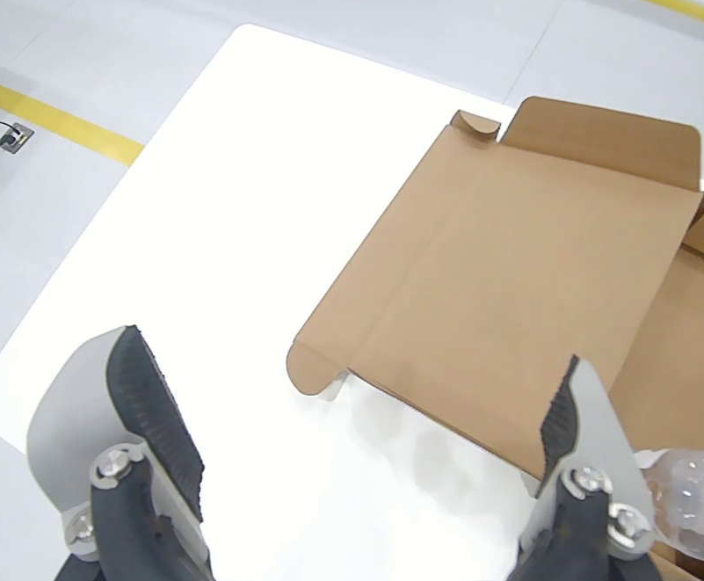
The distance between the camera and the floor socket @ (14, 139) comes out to 170 cm.
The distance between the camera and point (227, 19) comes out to 183 cm.
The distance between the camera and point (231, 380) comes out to 43 cm.
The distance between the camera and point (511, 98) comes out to 156 cm.
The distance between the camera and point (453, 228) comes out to 44 cm.
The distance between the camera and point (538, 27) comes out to 168 cm.
